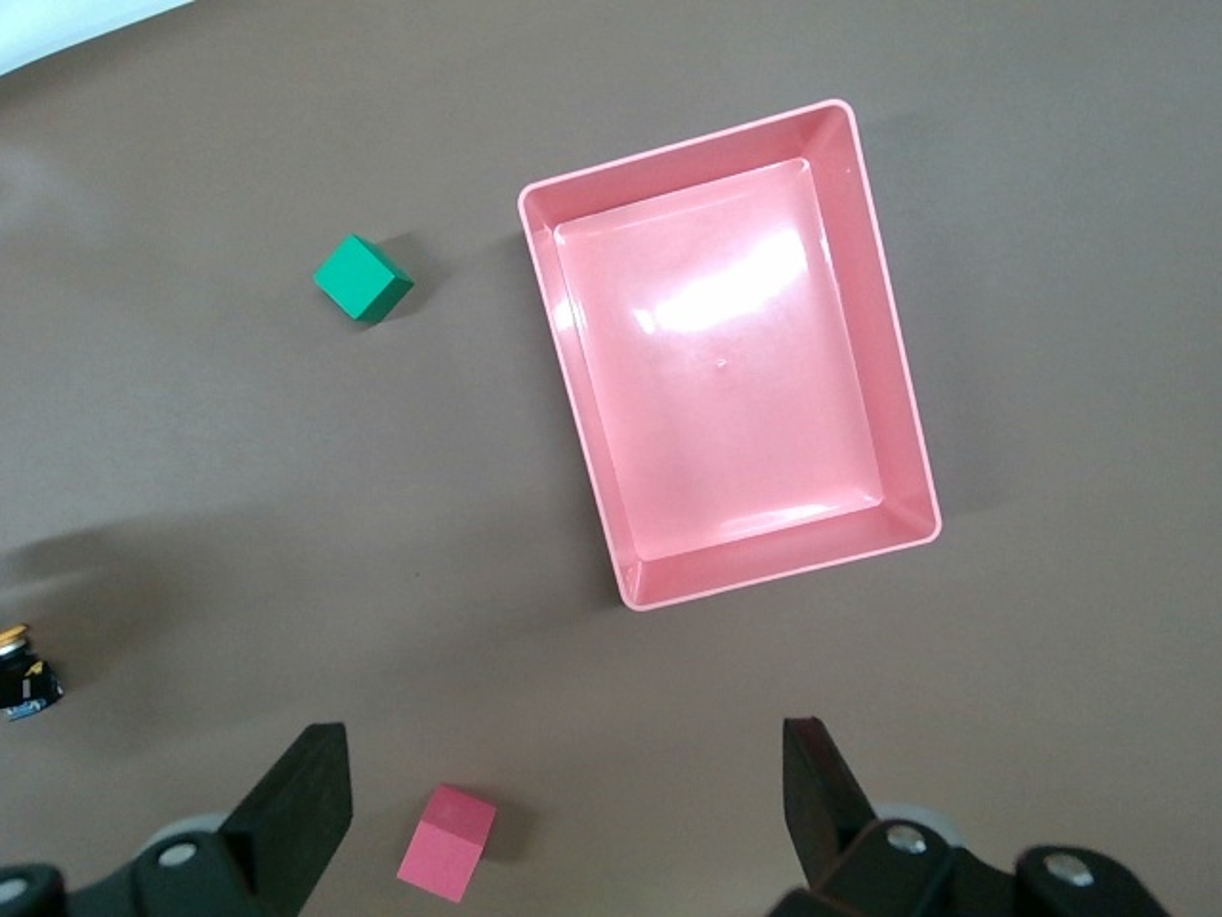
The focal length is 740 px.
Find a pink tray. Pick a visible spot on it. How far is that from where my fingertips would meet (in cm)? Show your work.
Where the fingertips would meet: at (566, 730), depth ≈ 16.4 cm
Pink tray: at (898, 449), depth ≈ 57.6 cm
Forward = object depth - fingertip depth = 57.6 - 16.4 = 41.2 cm
Right of the fingertips ≈ 23.2 cm
Down from the fingertips ≈ -6.9 cm
Total distance = sqrt(forward^2 + right^2 + down^2) = sqrt(41.2^2 + 23.2^2 + (-6.9)^2) = 47.8 cm
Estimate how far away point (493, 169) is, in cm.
61.4
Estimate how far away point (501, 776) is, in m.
0.686
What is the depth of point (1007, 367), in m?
0.613
